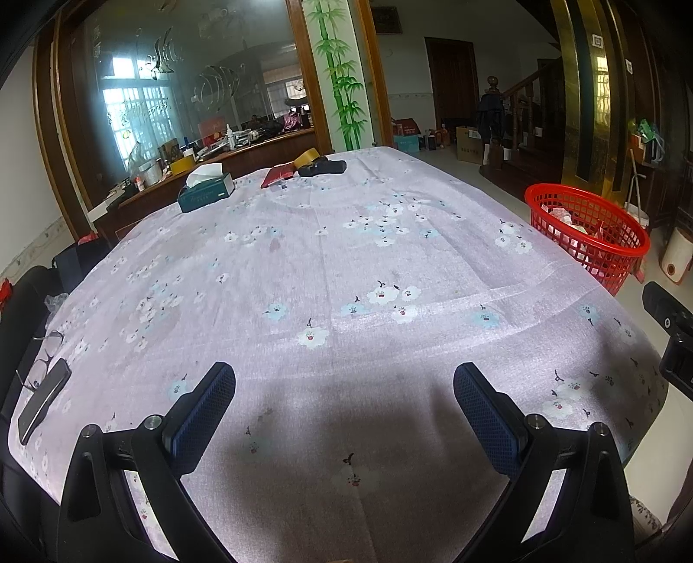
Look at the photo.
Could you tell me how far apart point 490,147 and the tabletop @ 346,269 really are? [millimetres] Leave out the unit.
3336

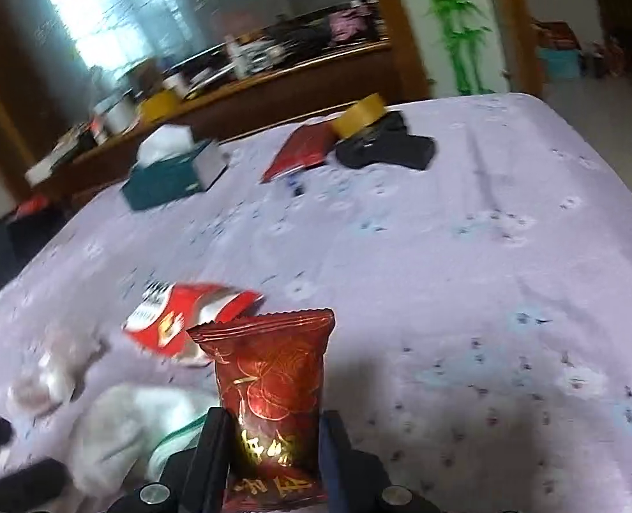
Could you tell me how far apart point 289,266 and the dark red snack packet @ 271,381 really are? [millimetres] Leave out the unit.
202

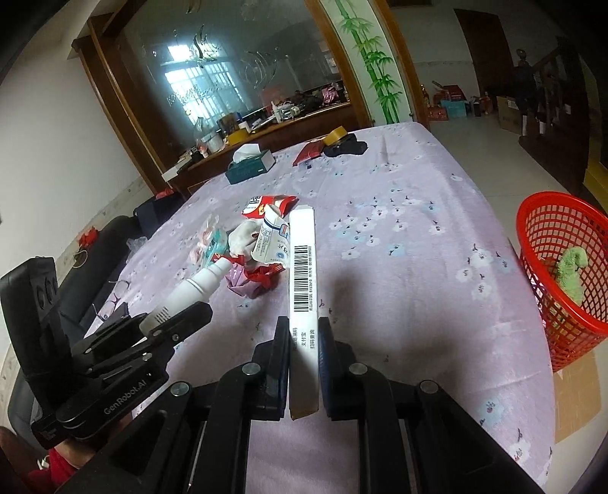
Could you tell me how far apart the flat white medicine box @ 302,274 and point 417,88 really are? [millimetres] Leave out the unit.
976

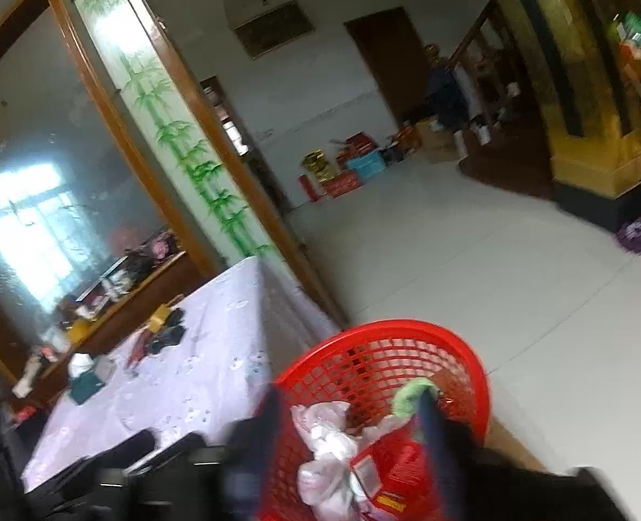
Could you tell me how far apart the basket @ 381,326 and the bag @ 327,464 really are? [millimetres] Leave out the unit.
137

